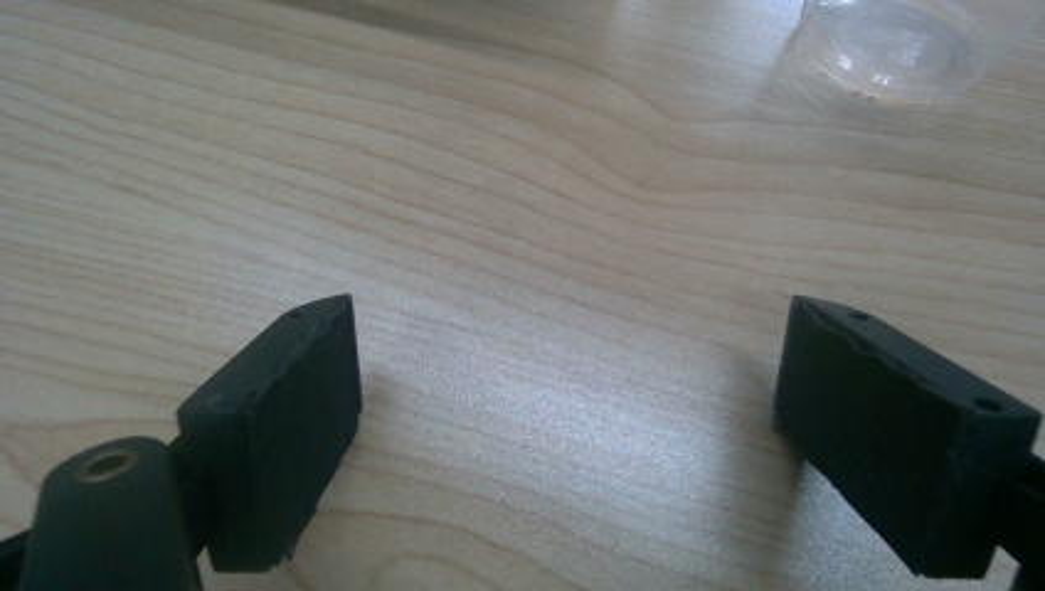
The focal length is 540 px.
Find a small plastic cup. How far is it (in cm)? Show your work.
Pixel: (905, 52)
Edge pixels: (802, 52), (1001, 52)
Apparent span = 1001 - 802 = 199 px
Actual span ≈ 5.6 cm
Depth = focal length · actual span / apparent span = 540 · 5.6 / 199 = 15.2 cm
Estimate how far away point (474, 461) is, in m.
0.10
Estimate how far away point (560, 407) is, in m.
0.10
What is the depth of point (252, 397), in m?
0.06
